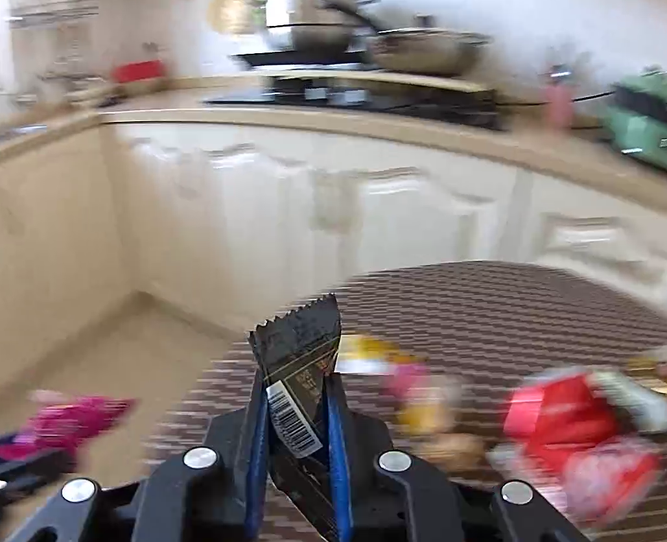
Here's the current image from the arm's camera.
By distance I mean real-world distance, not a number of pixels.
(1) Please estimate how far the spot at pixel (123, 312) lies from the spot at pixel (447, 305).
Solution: About 139.8 cm apart.
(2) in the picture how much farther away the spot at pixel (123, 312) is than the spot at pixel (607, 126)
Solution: 64.0 cm behind.
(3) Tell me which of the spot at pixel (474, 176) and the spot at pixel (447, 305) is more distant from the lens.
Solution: The spot at pixel (474, 176), it's more distant.
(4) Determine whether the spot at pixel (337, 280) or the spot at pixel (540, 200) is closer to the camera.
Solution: I'd say the spot at pixel (540, 200).
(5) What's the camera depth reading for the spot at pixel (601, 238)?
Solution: Approximately 61.1 cm.
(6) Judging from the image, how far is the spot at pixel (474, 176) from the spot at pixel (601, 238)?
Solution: Around 27.1 cm, point to point.
